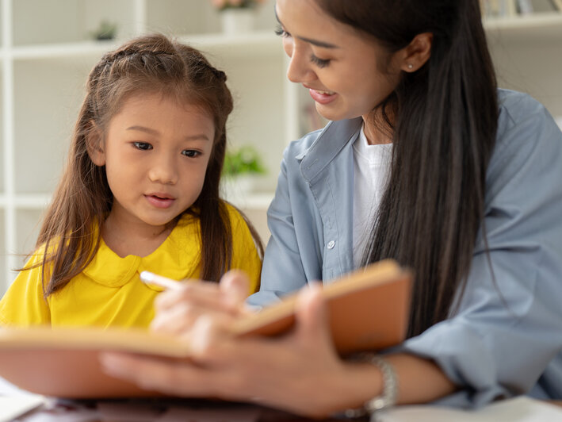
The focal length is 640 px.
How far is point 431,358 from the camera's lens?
711 millimetres

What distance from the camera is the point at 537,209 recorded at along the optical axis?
2.84 ft

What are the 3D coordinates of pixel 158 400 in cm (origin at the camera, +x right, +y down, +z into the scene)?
(-13, 21, 70)

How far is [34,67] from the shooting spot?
8.26 ft

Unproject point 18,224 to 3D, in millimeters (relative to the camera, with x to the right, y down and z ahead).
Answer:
(-993, 49, 2421)

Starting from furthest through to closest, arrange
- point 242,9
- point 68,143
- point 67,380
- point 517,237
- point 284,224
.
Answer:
point 242,9, point 68,143, point 284,224, point 517,237, point 67,380

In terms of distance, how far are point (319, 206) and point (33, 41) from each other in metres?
1.86

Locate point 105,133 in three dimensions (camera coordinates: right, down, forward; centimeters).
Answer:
(-36, -16, 129)

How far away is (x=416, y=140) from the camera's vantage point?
98 cm

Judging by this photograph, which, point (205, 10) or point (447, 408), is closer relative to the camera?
point (447, 408)

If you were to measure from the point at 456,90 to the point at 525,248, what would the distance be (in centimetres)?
26

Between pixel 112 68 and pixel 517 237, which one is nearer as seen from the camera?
pixel 517 237

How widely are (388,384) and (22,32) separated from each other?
2343 mm

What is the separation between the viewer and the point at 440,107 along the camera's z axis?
94 cm

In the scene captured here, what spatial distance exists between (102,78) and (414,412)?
3.17 feet

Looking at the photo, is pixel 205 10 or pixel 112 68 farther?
pixel 205 10

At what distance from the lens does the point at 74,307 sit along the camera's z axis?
122 centimetres

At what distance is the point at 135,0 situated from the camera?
2320 mm

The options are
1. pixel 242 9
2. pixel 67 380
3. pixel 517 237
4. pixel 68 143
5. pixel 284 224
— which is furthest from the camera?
pixel 242 9

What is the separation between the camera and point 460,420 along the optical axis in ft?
2.10

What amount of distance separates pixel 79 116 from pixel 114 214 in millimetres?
222

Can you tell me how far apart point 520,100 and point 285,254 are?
486 millimetres

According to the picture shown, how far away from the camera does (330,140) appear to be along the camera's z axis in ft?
4.06
